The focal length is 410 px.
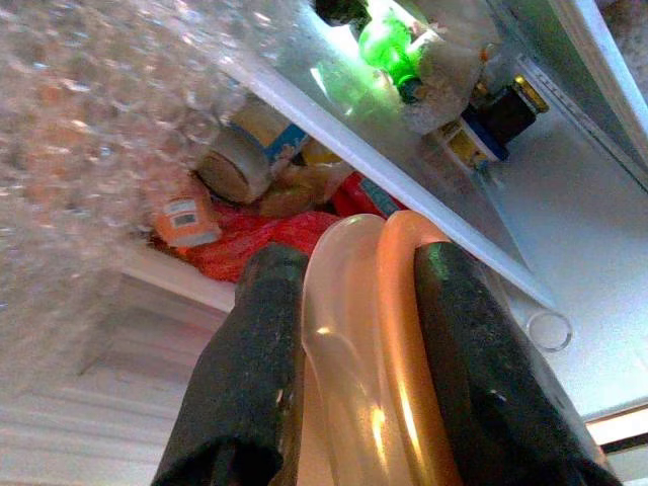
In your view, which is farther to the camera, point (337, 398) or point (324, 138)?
point (324, 138)

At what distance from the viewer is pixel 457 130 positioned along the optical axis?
22.24 inches

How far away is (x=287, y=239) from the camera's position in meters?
0.391

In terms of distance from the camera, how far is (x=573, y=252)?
460 millimetres

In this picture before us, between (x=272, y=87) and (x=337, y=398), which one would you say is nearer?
(x=337, y=398)

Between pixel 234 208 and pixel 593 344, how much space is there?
390 mm

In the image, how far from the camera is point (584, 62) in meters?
0.254

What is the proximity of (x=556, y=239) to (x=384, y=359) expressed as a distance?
1.589ft

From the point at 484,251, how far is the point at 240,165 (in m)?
0.236

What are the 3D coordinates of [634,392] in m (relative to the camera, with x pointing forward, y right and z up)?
(0.386, 0.288, -0.140)

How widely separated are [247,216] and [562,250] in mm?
354

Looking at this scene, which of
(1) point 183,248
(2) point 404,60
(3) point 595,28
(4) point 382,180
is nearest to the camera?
(3) point 595,28

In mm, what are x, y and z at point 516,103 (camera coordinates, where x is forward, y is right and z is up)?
(555, 256, 188)

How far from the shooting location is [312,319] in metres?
0.077

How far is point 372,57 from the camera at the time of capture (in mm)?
514

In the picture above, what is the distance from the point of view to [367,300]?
79mm

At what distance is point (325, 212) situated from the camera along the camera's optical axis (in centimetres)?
43.6

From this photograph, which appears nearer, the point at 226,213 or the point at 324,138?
the point at 324,138

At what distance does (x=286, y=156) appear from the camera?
40.4 centimetres

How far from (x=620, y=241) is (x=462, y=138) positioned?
0.232 meters

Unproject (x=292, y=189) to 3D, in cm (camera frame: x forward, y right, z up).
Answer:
(42.3, -3.6, 5.4)

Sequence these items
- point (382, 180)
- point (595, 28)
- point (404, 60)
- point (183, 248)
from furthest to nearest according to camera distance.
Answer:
point (404, 60) → point (183, 248) → point (382, 180) → point (595, 28)

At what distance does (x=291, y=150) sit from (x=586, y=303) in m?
0.348
